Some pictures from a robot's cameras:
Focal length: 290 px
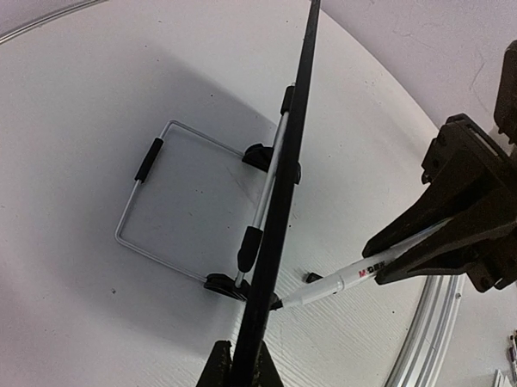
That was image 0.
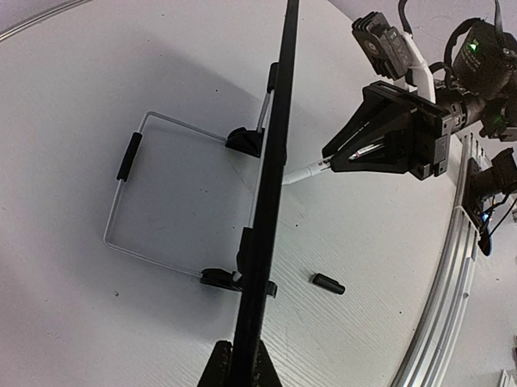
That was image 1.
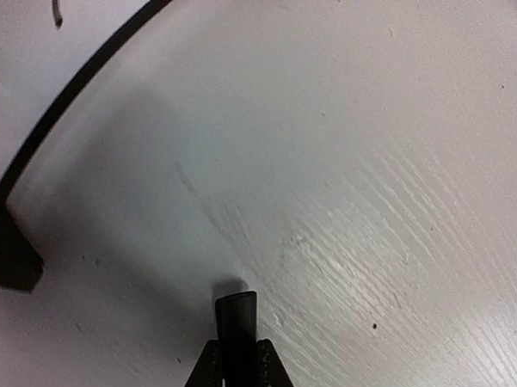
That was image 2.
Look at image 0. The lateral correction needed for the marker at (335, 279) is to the right.
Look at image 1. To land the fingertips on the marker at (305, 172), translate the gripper 2 inches right, 0 inches up and 7 inches forward.
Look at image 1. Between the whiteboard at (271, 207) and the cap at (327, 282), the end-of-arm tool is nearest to the whiteboard.
